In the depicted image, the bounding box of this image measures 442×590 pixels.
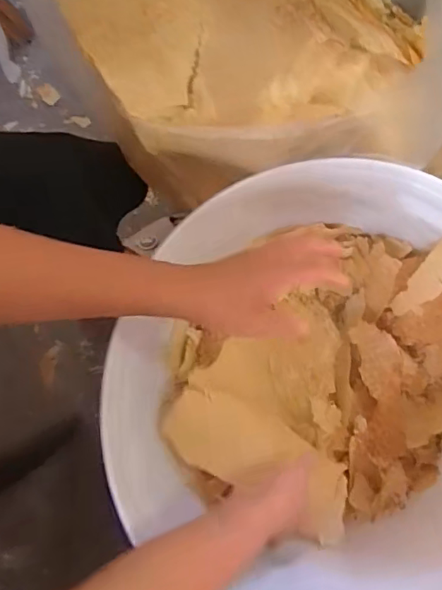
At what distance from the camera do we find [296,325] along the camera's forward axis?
470 mm

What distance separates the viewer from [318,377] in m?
0.718

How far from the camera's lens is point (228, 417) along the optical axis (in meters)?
0.656

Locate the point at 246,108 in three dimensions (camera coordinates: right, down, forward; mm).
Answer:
(29, -197, 512)

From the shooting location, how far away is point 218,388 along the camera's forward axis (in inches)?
25.93

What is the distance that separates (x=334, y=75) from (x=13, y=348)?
686 mm

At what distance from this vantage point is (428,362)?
0.742m

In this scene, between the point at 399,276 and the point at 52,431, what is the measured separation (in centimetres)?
61.5

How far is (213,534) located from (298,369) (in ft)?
0.991

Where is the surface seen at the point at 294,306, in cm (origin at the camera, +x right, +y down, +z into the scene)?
(7.2, 0.7, 47.2)

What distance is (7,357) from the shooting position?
94.0 cm

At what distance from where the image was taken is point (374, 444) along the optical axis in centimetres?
71.8

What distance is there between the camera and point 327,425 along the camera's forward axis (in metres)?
0.707

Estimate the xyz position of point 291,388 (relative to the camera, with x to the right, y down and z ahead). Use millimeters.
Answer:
(106, 123, 729)

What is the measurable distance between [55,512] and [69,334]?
0.869 ft

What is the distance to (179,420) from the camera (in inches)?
24.99

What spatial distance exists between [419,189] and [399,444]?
0.373 meters

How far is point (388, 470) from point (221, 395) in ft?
0.854
